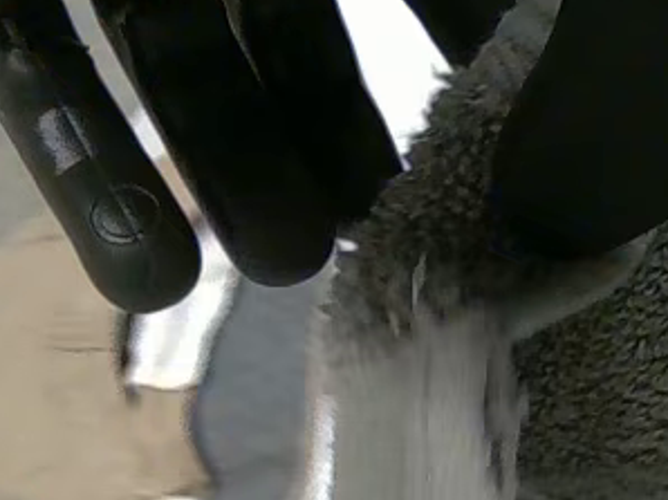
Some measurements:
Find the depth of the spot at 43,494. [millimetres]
320 millimetres

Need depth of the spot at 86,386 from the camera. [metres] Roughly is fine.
0.32 metres

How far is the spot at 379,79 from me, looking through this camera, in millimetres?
352 millimetres

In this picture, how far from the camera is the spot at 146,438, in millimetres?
295 millimetres

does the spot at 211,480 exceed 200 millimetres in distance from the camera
Yep

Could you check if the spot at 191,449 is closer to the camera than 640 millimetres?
Yep

